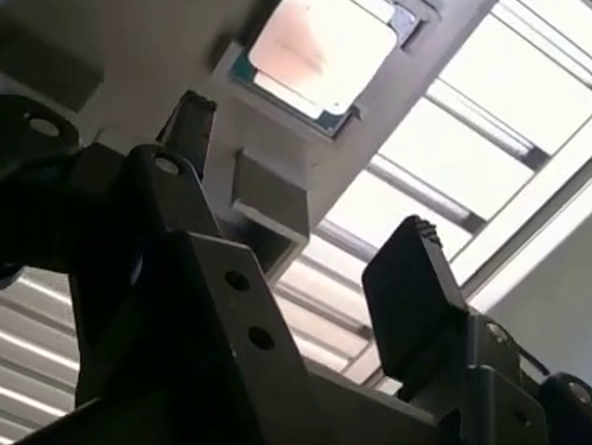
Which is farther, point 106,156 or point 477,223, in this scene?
point 477,223

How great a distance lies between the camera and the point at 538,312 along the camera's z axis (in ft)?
4.539

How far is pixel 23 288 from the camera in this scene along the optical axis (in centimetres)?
30.3

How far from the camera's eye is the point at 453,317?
125 millimetres

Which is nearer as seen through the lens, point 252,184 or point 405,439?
point 405,439

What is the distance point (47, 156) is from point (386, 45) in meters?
0.153

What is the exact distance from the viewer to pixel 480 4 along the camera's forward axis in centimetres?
22.9

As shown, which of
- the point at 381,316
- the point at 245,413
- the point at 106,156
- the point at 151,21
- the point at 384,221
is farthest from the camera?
the point at 384,221

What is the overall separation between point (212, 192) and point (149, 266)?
17.8cm

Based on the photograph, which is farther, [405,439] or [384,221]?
[384,221]

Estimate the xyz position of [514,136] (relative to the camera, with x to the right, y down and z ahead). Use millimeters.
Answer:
(92, -36, 268)

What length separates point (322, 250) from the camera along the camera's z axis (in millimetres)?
296

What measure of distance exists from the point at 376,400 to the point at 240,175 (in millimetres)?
163

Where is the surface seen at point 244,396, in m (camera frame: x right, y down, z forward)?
(-0.006, 0.019, 0.069)

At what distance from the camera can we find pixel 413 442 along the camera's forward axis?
8.6 centimetres

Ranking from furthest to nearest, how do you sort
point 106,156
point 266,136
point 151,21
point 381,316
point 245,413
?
point 266,136 > point 151,21 > point 381,316 > point 106,156 > point 245,413

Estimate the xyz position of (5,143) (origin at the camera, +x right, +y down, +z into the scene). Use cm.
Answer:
(-4.4, -1.2, 9.3)

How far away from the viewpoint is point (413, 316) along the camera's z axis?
13.3 cm

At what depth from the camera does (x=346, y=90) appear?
23.0 cm

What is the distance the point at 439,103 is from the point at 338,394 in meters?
0.195

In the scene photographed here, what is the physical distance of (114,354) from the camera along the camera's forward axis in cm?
9.2

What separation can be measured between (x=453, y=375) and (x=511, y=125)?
0.182 meters
